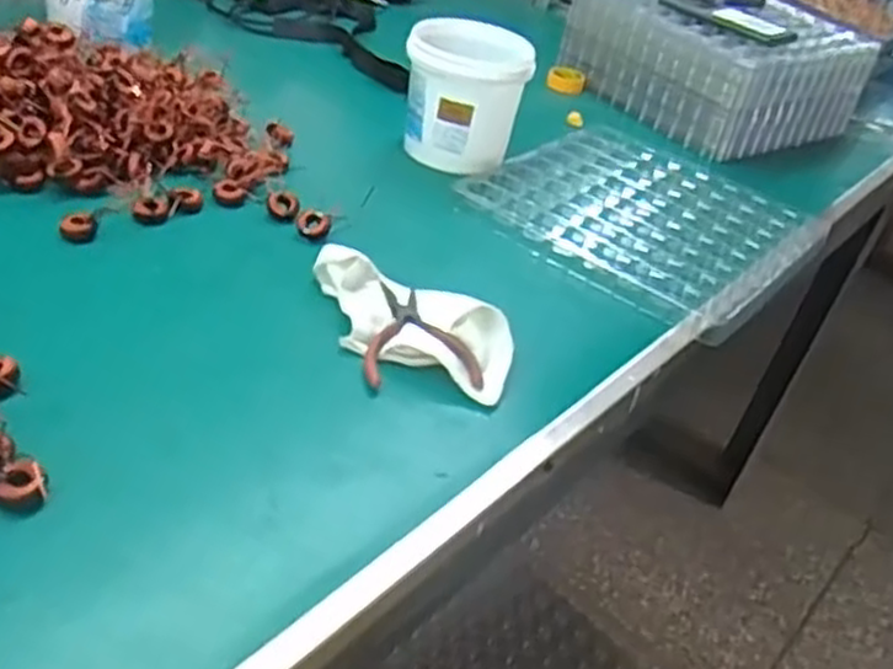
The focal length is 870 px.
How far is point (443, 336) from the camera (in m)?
0.630
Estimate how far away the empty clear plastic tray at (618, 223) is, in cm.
86.3
